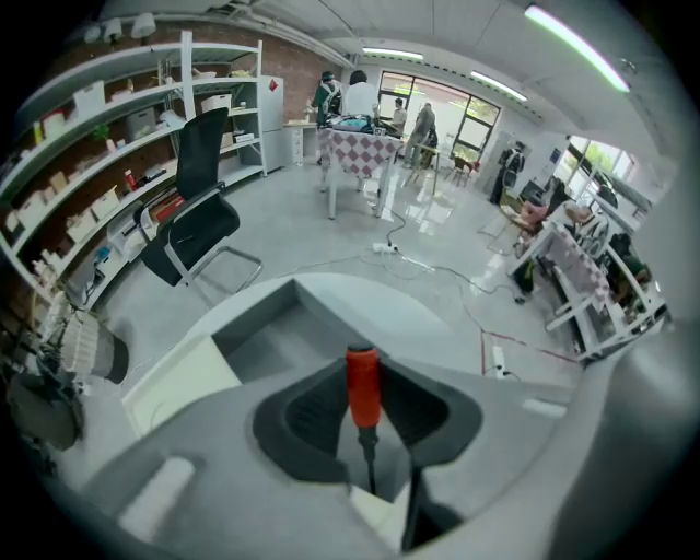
- Which is nearest the camera out of the spot at pixel (307, 294) and the screwdriver located at (362, 386)?
- the screwdriver located at (362, 386)
- how far away is the spot at pixel (235, 190) from the camera in this shot
- 6.0 feet
- Identify the one closer to the camera: the spot at pixel (296, 347) or the spot at pixel (319, 179).
- the spot at pixel (296, 347)
- Tell me: the spot at pixel (234, 159) or the spot at pixel (284, 144), which is nearer the camera?
- the spot at pixel (234, 159)
- what depth is the spot at pixel (249, 218) at
- 4.8 feet
- How distant is the screwdriver located at (362, 386) from the spot at pixel (284, 144)?
- 11.2 feet
